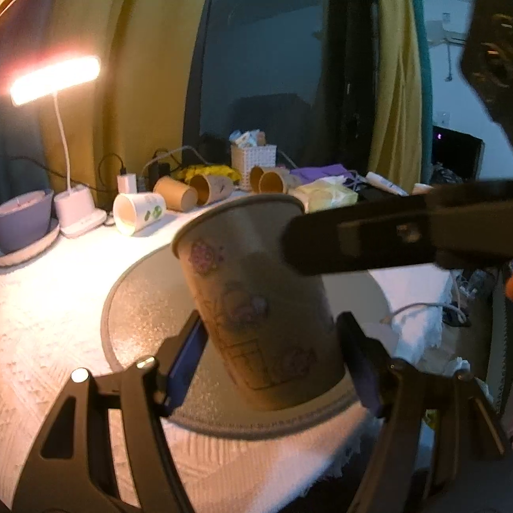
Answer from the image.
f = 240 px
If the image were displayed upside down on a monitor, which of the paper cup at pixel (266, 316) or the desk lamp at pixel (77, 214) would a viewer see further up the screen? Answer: the paper cup
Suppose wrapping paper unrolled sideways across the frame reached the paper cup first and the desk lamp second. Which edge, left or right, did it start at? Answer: right
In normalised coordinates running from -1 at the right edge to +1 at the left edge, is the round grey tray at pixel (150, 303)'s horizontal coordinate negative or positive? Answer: positive
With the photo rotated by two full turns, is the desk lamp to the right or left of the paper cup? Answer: left
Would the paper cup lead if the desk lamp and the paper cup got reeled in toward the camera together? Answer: yes
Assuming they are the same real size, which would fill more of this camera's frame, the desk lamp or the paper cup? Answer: the paper cup
